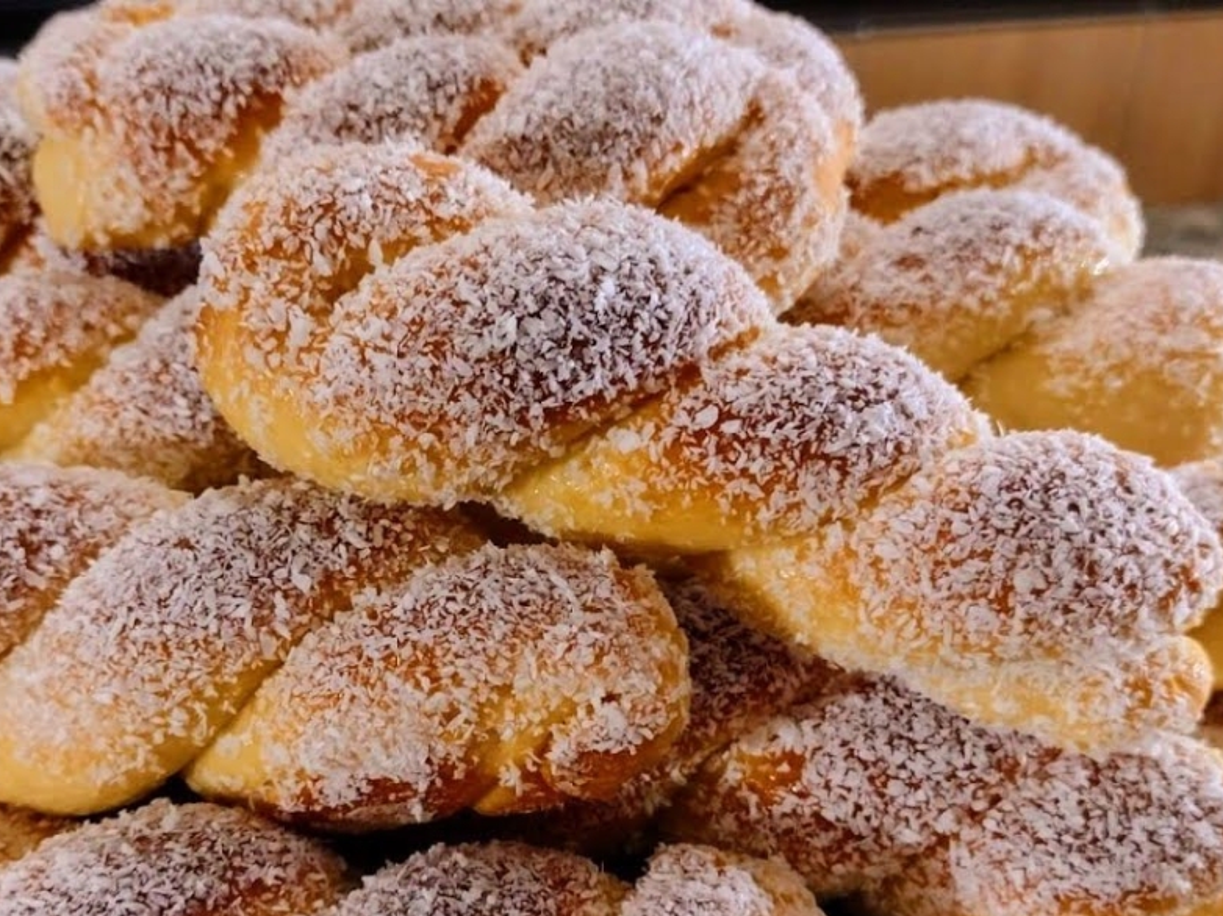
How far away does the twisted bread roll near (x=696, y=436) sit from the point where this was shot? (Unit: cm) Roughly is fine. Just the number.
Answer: 31
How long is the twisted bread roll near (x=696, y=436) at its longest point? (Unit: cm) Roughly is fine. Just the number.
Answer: 15
